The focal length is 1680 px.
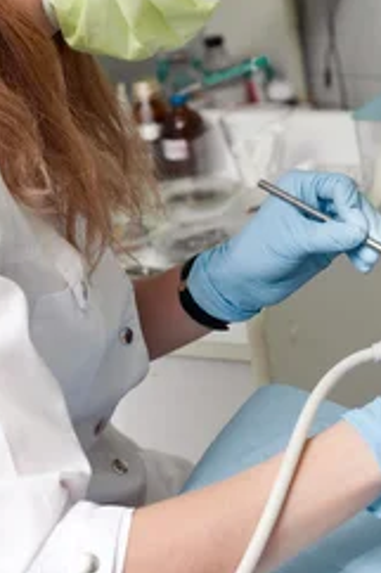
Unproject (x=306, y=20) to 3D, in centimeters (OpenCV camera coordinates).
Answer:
(23, -52, 326)

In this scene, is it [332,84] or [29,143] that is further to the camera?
[332,84]

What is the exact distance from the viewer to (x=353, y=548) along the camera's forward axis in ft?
5.07

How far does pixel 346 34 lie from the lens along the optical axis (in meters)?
3.22

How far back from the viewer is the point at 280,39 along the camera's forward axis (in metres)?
3.19

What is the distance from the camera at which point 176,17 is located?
1.64 m

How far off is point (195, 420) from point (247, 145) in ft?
1.63

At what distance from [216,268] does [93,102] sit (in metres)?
0.25

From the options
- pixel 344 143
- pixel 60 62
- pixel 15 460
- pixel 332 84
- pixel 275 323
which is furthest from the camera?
pixel 332 84

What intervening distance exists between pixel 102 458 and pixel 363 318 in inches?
29.4

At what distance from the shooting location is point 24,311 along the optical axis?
1.41 metres

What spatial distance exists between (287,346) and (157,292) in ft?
1.25

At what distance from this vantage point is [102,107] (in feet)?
6.03

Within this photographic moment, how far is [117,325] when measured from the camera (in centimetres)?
173

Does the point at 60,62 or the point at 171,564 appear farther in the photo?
the point at 60,62

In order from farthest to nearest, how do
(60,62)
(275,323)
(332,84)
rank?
(332,84)
(275,323)
(60,62)

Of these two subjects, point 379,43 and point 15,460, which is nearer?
point 15,460

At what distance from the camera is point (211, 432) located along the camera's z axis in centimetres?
244

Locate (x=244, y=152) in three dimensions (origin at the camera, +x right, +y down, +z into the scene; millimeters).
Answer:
(87, -214, 2696)

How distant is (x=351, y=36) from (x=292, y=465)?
1.96m

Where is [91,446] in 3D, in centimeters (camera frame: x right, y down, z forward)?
(-10, 17, 181)

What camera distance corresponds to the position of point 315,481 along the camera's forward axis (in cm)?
138

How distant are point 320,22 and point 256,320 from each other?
1.15 m
